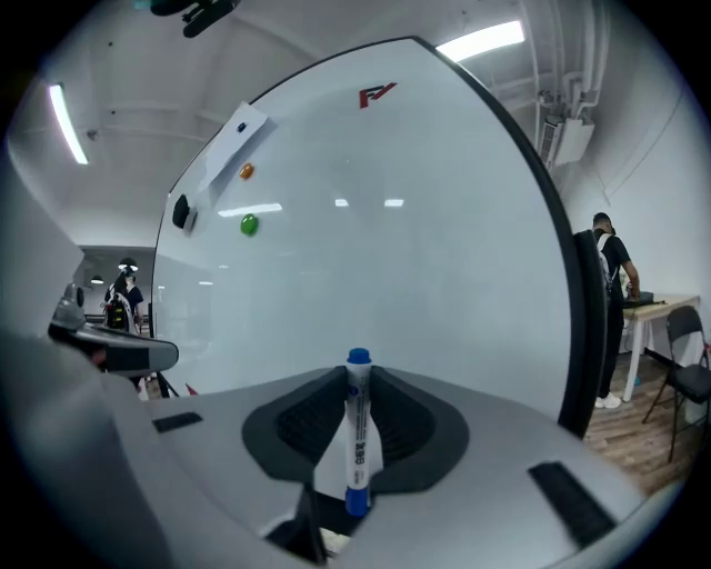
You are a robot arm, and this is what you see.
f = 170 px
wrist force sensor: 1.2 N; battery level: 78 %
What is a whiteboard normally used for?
It is used for writing or drawing with markers that can be wiped off.
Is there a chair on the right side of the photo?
Yes, there is a dark chair on the right side.
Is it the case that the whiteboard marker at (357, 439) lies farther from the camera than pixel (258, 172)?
no
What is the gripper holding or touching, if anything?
A white marker with blue ends
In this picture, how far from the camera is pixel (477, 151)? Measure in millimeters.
Pixel (477, 151) sits about 117 mm away.
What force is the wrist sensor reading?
The wrist force sensor reads 1.2 N.
